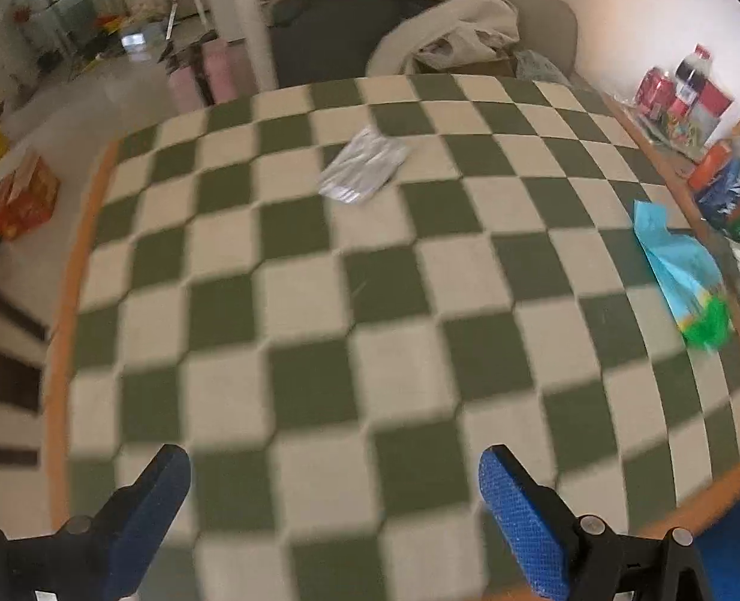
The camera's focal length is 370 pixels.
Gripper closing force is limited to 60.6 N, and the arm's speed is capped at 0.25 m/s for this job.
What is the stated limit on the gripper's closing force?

60.6 N

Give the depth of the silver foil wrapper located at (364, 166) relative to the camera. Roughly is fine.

about 41 centimeters

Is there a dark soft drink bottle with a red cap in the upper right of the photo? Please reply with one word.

Yes

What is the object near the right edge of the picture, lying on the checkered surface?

It is a crumpled light blue packet or wrapper with green and yellow at one end.

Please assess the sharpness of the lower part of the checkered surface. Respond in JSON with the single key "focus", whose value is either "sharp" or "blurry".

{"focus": "blurry"}

